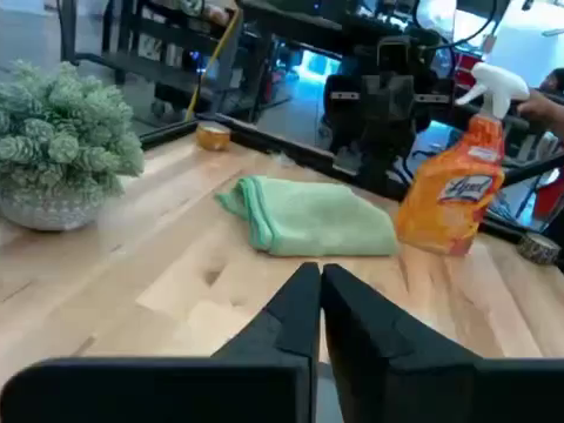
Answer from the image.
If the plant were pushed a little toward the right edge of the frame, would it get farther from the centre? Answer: No.
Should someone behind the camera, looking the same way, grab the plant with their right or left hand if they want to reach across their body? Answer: Right.
